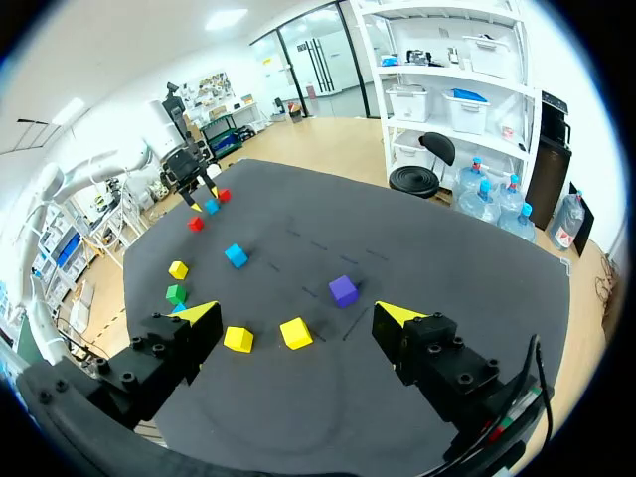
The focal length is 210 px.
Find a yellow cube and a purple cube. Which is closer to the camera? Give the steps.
Yellow cube: at (296, 337), depth ≈ 24.0 cm
Purple cube: at (343, 290), depth ≈ 27.2 cm
Depths: 24.0 < 27.2
Answer: yellow cube
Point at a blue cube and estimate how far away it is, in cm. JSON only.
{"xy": [235, 253], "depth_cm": 38.9}
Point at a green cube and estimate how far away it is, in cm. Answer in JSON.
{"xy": [175, 295], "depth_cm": 34.9}
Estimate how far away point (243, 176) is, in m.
0.728
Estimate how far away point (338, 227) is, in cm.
40.8
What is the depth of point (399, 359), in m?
0.072
